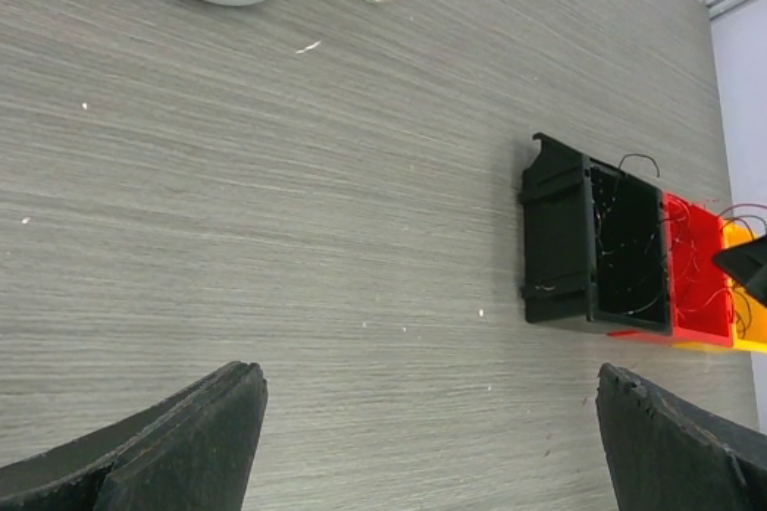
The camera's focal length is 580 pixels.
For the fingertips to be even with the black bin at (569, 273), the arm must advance twenty-four centimetres.
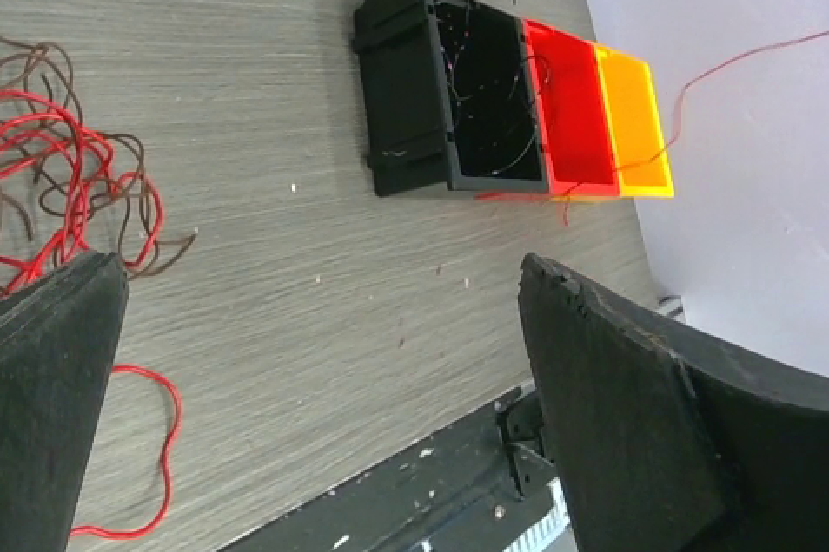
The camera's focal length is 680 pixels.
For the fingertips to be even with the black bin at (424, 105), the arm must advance twenty-five centimetres.
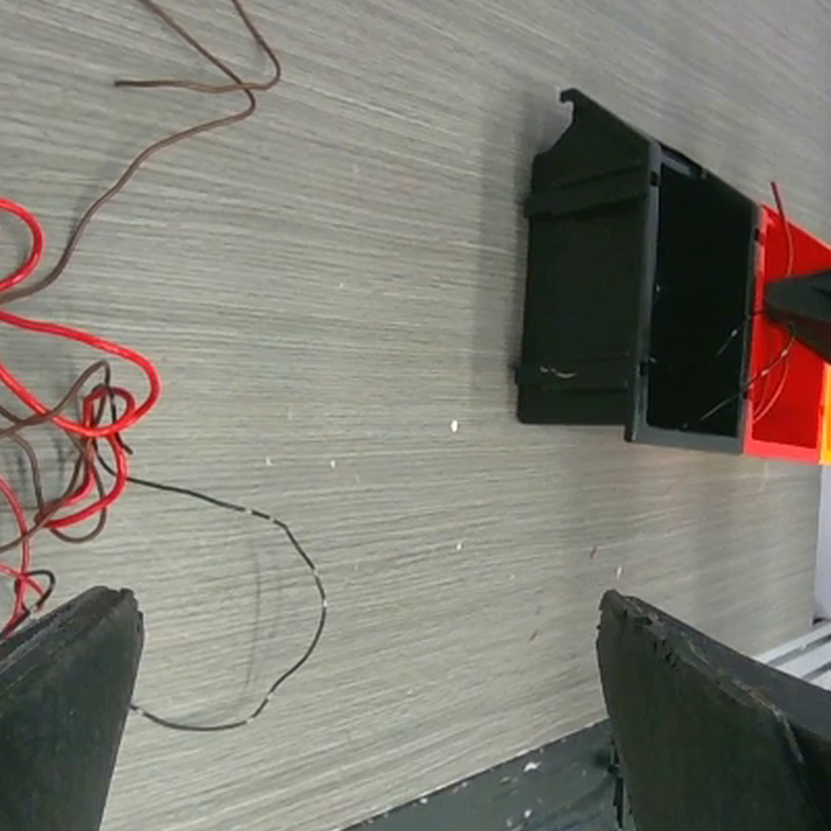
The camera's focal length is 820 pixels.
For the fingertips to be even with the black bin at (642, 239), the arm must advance twenty-six centimetres.
